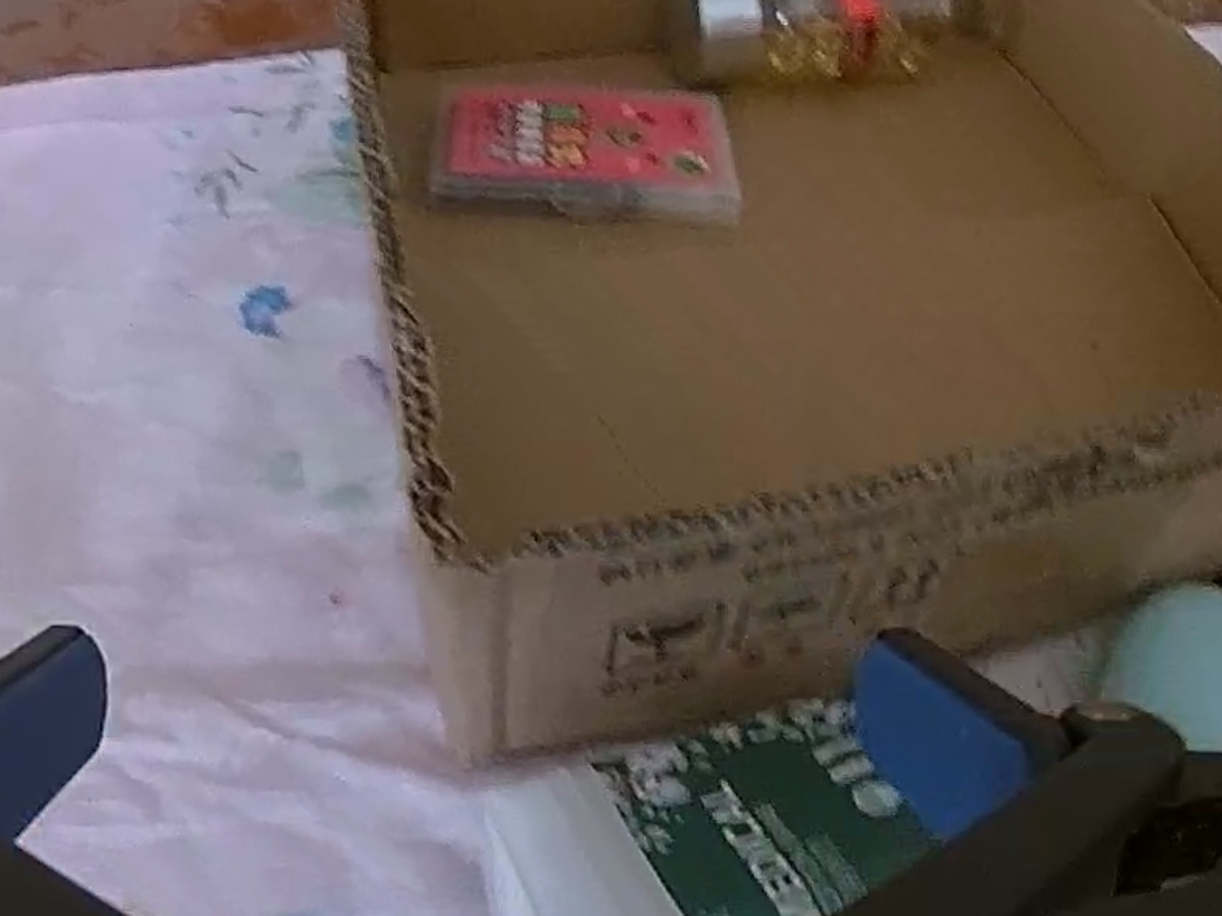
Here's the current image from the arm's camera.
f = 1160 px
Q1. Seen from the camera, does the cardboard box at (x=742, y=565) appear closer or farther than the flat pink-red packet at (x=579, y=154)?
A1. Closer

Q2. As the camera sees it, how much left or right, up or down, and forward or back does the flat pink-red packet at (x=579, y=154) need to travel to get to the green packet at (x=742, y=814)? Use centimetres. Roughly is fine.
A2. 1 centimetre right, 13 centimetres down and 15 centimetres back

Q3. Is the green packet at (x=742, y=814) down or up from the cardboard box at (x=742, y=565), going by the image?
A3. Down

